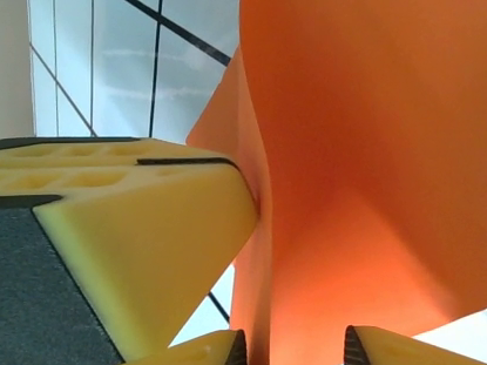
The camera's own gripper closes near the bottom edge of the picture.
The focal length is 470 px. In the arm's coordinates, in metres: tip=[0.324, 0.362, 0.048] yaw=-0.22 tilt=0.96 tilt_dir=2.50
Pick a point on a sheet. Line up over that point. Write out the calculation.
Sheet: pixel (451, 129)
Where the gripper would land: (405, 309)
Gap right in the image ≈ 0.013 m
Gap up in the image ≈ 0.043 m
Image right, in the arm's axes = (cos(yaw), sin(yaw)) = (cos(-0.22), sin(-0.22)) = (0.976, -0.218)
Image up, in the arm's axes = (-sin(yaw), cos(yaw)) = (0.218, 0.976)
Move = gap right × image right + gap up × image up = 0.013 × (0.976, -0.218) + 0.043 × (0.218, 0.976) = (0.022, 0.039) m
New position = tip + move = (0.324, 0.362) + (0.022, 0.039) = (0.346, 0.401) m
Distance to move = √(0.022² + 0.039²) = 0.045 m
Lined up before moving (within 0.02 m)? 0.045 ≥ 0.02, so no
